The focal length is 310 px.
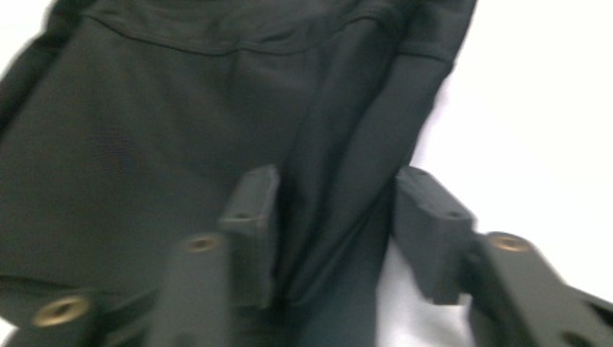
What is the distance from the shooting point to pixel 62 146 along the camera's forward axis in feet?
0.54

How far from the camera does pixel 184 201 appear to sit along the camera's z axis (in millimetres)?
135

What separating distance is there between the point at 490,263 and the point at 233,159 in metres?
0.11

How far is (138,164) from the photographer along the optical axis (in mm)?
153

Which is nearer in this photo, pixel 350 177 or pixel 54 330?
pixel 54 330

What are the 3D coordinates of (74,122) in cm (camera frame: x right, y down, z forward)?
(-12.5, -2.8, 16.8)

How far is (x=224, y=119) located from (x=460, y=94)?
0.11m

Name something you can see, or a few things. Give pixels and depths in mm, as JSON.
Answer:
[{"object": "cloth", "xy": [179, 109], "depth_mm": 165}]

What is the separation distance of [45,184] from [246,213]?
13.7cm

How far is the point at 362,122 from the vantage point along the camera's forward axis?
0.391ft

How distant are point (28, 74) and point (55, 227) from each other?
10.7 cm

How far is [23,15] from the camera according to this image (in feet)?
0.71

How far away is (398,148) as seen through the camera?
10.9cm

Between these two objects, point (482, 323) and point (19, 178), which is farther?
point (19, 178)

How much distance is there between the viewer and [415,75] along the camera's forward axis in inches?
4.94

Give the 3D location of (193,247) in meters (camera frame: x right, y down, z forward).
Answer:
(-0.024, 0.016, 0.067)

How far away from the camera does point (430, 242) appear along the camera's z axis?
0.241 feet

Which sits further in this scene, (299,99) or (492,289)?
(299,99)
